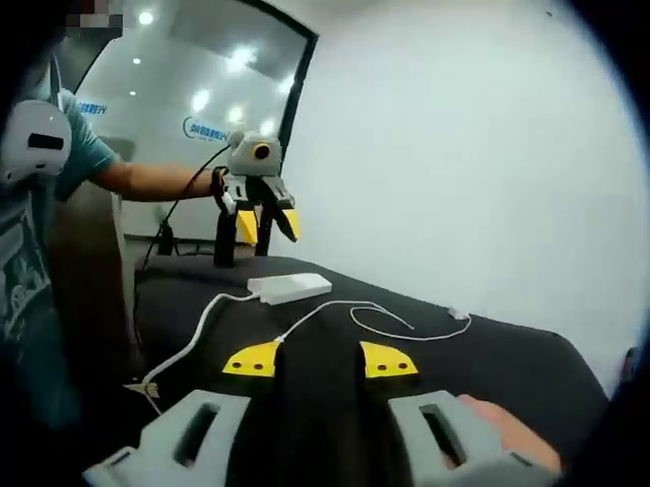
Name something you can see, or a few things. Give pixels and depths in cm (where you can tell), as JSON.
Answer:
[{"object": "cable", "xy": [395, 316]}, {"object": "white power strip", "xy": [288, 287], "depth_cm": 48.0}]

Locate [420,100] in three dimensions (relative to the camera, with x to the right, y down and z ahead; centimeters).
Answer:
(37.5, -55.2, 63.0)

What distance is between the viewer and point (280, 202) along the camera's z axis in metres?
0.292

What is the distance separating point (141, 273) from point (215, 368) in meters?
0.382

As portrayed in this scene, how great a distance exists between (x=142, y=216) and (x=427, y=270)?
3.675 feet

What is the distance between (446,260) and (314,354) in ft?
1.703

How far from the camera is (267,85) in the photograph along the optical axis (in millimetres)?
932

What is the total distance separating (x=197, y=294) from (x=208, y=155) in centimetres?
73.5

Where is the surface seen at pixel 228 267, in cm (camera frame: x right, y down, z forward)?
(-30.2, 7.4, 62.8)

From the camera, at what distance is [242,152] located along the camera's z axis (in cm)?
26.8

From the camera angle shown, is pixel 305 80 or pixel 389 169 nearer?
pixel 389 169

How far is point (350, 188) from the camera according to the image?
2.734ft

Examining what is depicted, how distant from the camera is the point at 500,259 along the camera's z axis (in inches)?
18.80

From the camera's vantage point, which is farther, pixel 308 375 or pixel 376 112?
pixel 376 112

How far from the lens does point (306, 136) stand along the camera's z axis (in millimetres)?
1009

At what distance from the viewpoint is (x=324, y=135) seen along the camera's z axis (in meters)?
0.931

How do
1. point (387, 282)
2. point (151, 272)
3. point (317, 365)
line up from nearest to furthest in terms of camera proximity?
point (317, 365), point (151, 272), point (387, 282)

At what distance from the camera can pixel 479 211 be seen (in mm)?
523
